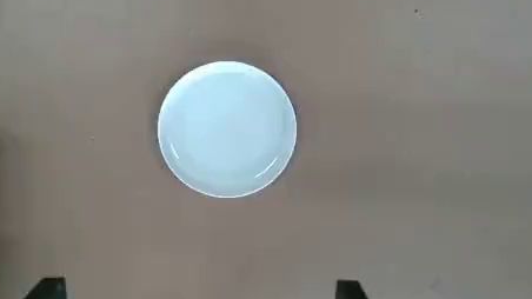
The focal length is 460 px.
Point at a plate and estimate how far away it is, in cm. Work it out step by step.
Pixel: (227, 119)
Opposite edges: (158, 129), (296, 129)
Span in pixels = 296 − 158 = 138 px
Actual span ≈ 18.5 cm
Depth = focal length × actual span ÷ span in pixels = 460 × 18.5 ÷ 138 = 61.7 cm
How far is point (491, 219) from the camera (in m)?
0.658
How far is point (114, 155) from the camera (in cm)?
64.0
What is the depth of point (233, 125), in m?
0.620
